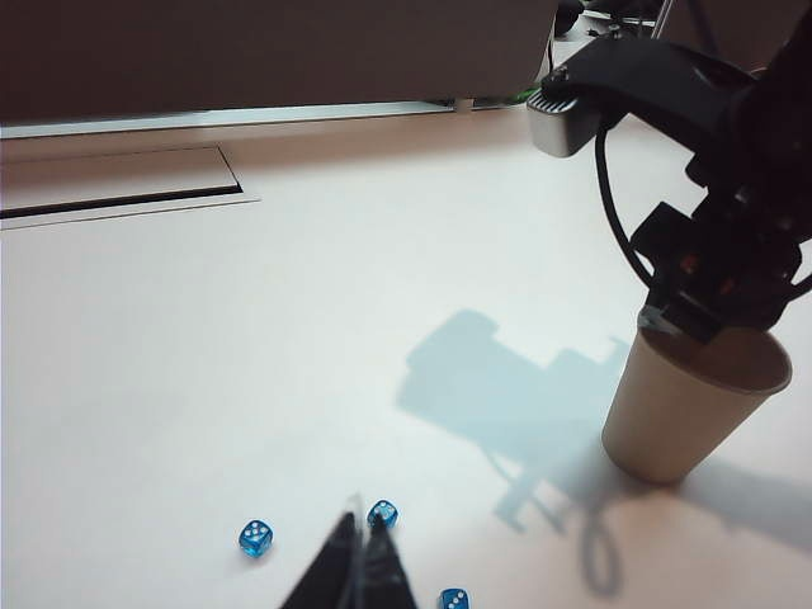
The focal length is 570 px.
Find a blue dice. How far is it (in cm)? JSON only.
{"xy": [255, 537], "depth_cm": 26.8}
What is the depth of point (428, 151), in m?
0.64
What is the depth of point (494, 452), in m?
0.34
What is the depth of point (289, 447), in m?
0.32
